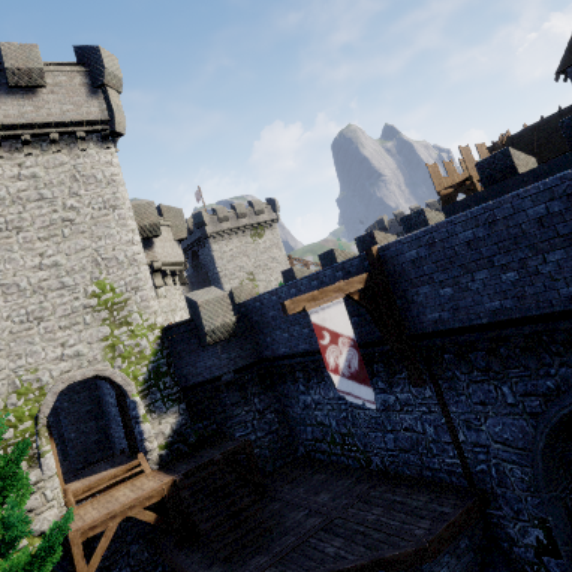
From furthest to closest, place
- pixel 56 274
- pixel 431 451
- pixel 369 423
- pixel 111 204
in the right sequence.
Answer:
pixel 111 204, pixel 56 274, pixel 369 423, pixel 431 451

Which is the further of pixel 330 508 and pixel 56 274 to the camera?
pixel 56 274

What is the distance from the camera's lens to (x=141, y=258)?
21173 mm

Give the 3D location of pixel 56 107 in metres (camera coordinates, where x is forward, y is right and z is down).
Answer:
(19.95, -9.54, -7.59)

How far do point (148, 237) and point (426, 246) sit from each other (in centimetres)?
1710

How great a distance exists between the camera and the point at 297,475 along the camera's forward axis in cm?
1969

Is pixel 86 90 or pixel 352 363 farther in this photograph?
pixel 86 90

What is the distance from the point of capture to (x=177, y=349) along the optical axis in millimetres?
21085

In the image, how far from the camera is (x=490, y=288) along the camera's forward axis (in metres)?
10.8

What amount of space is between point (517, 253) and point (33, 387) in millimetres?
16783

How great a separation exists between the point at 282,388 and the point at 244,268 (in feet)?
127

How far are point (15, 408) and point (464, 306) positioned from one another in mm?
15539

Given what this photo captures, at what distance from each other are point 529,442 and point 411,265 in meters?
5.01

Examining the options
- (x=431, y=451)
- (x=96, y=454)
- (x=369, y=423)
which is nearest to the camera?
(x=431, y=451)

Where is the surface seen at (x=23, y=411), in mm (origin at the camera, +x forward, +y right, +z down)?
(18362, -8968, 4086)

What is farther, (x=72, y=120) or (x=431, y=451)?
(x=72, y=120)

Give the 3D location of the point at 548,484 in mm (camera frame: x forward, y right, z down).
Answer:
(11464, 6121, 4482)

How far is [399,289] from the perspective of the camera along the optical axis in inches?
524

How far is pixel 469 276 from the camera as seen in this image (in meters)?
11.2

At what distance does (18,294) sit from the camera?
739 inches

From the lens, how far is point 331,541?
14057 millimetres

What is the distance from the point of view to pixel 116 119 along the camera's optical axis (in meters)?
20.9

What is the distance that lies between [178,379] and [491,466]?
1273cm
